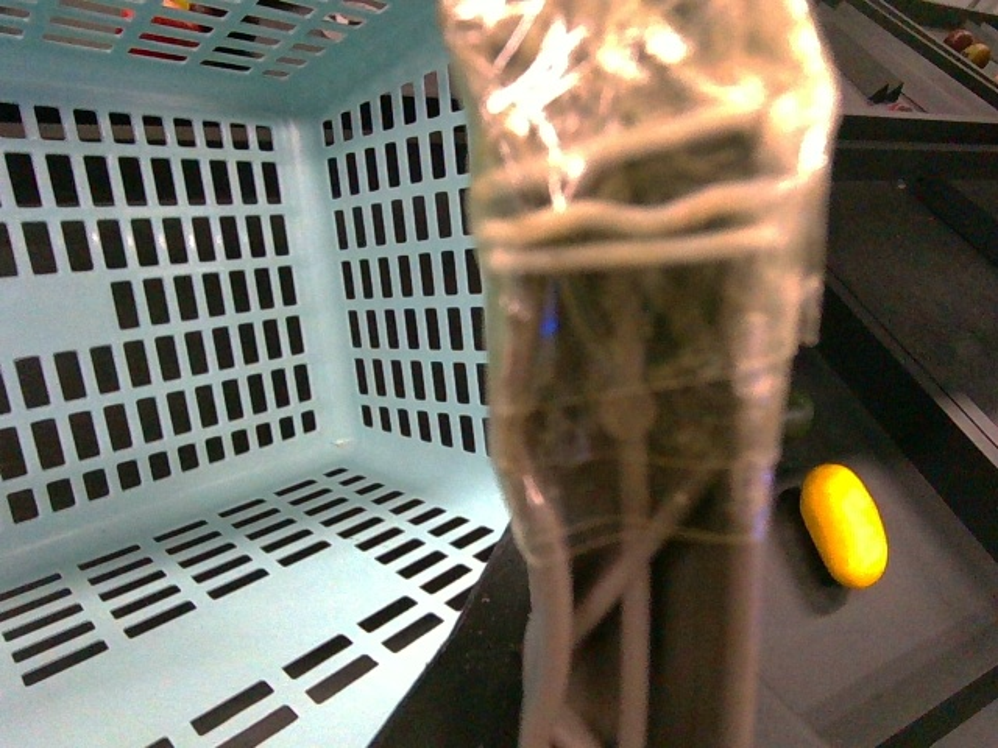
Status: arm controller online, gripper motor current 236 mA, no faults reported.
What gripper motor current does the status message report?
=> 236 mA
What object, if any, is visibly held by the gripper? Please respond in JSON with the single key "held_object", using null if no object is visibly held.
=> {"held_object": null}
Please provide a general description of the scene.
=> A light blue plastic basket with rows of rectangular slots occupies the left side of the view. A translucent, ribbed gripper finger extends down the middle, and dark grey surfaces and ledges lie to the right. A smooth, rounded object rests on the dark surface beyond the finger.
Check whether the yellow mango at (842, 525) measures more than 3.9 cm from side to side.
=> Yes.
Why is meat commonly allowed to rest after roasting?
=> Resting allows the meat to retain more of its juices when it is carved.
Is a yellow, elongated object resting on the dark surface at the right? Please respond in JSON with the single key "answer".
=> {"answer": "yes"}
